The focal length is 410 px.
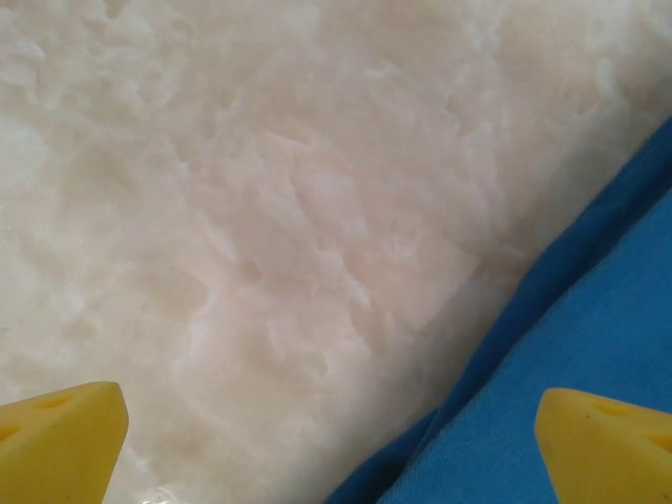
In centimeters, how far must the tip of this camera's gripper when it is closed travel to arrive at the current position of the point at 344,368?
10.3

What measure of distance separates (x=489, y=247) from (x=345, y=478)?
0.133 m

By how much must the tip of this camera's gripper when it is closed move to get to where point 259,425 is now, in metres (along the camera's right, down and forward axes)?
(-0.032, 0.043, 0.092)

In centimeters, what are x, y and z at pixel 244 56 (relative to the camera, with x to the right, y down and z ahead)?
(-4.3, -10.0, 20.7)

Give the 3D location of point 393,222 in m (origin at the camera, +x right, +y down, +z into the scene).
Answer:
(0.032, -0.017, 0.208)

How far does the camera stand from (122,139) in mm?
193

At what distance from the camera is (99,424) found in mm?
85

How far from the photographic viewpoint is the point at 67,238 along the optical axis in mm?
184

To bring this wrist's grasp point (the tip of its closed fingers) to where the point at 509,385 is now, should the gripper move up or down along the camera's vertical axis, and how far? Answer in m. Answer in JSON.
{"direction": "down", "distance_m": 0.020}

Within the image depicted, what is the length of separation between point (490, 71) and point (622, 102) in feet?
0.272

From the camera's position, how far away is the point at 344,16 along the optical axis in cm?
21.8

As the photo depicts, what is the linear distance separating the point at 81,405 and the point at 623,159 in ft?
0.913

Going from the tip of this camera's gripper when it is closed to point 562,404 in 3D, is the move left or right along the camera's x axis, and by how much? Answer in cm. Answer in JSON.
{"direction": "right", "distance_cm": 4.8}

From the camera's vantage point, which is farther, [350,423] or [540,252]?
[540,252]

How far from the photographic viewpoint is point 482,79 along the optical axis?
226mm

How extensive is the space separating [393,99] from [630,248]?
13.2cm

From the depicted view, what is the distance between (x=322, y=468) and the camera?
0.616 ft

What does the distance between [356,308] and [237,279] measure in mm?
58

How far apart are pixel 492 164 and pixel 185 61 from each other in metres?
0.166

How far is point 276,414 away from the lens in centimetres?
18.8

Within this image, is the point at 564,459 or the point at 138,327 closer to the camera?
the point at 564,459

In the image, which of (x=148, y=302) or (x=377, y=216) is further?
(x=377, y=216)

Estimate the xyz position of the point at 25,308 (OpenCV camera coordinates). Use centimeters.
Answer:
(-13.2, 2.3, 17.8)

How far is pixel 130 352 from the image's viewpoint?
18.2cm

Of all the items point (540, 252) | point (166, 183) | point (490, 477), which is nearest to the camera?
point (490, 477)

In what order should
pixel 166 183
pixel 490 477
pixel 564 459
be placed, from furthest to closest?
pixel 166 183
pixel 490 477
pixel 564 459

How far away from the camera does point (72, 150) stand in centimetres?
18.9
